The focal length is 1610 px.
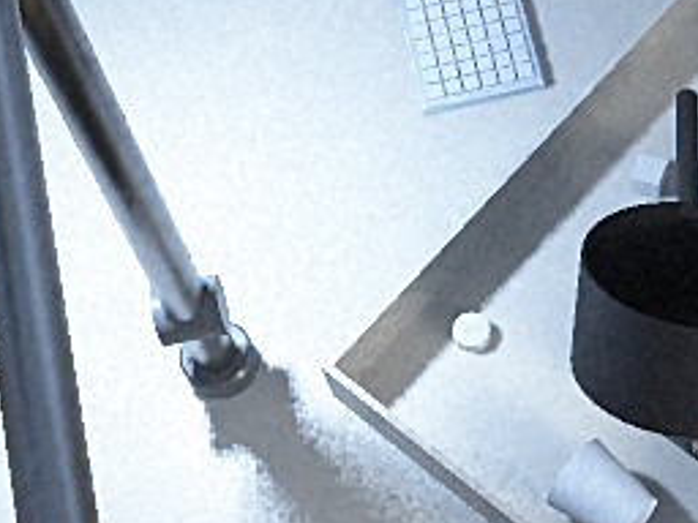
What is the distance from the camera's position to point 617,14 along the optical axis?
1.714 m

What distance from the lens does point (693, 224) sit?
4.767 ft

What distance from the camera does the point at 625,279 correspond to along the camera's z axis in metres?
1.476

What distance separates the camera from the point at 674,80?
166.4 cm

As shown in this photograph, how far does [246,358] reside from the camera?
5.121 feet

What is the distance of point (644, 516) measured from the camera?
1.425 m
